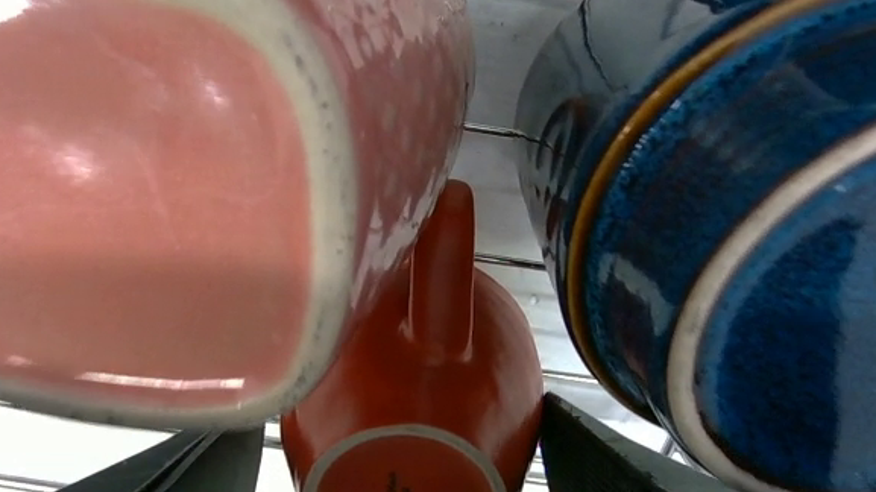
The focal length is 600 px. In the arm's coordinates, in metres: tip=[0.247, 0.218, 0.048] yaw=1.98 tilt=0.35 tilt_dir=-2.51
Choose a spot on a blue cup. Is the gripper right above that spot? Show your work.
Blue cup: at (724, 246)
Going straight down, the gripper lands at: (396, 388)
Offset right in the picture ≈ 0.036 m
Offset up in the picture ≈ 0.070 m
Picture right, in the arm's axes = (cos(yaw), sin(yaw)) = (cos(1.98), sin(1.98)) = (-0.398, 0.917)
Picture up, in the arm's axes = (-sin(yaw), cos(yaw)) = (-0.917, -0.398)
Move = offset right × picture right + offset up × picture up = 0.036 × (-0.398, 0.917) + 0.070 × (-0.917, -0.398) = (-0.079, 0.005) m
Target = tip + move = (0.247, 0.218) + (-0.079, 0.005) = (0.168, 0.223) m
Length of the move = √((-0.079)² + 0.005²) = 0.079 m
Lined up (within 0.02 m)? 0.079 ≥ 0.02, so no
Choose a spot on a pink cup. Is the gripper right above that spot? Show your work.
Pink cup: at (164, 170)
Going straight down, the gripper lands at: (396, 388)
Offset right in the picture ≈ -0.010 m
Offset up in the picture ≈ 0.078 m
Picture right, in the arm's axes = (cos(yaw), sin(yaw)) = (cos(1.98), sin(1.98)) = (-0.398, 0.917)
Picture up, in the arm's axes = (-sin(yaw), cos(yaw)) = (-0.917, -0.398)
Move = offset right × picture right + offset up × picture up = -0.010 × (-0.398, 0.917) + 0.078 × (-0.917, -0.398) = (-0.068, -0.040) m
Target = tip + move = (0.247, 0.218) + (-0.068, -0.040) = (0.179, 0.178) m
Length of the move = √((-0.068)² + (-0.040)²) = 0.079 m
Lined up (within 0.02 m)? 0.079 ≥ 0.02, so no
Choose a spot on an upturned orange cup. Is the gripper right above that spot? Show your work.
Upturned orange cup: at (413, 445)
Going straight down, the gripper lands at: (396, 388)
Offset right in the picture ≈ 0.006 m
Offset up in the picture ≈ 0.019 m, after correcting for the viewing angle (in raw pixels, the point is below the landing spot)
Picture right, in the arm's axes = (cos(yaw), sin(yaw)) = (cos(1.98), sin(1.98)) = (-0.398, 0.917)
Picture up, in the arm's axes = (-sin(yaw), cos(yaw)) = (-0.917, -0.398)
Move = offset right × picture right + offset up × picture up = 0.006 × (-0.398, 0.917) + 0.019 × (-0.917, -0.398) = (-0.020, -0.002) m
Target = tip + move = (0.247, 0.218) + (-0.020, -0.002) = (0.227, 0.216) m
Length of the move = √((-0.020)² + (-0.002)²) = 0.02010 m
Lined up (within 0.02 m)? 0.02010 ≥ 0.02, so no
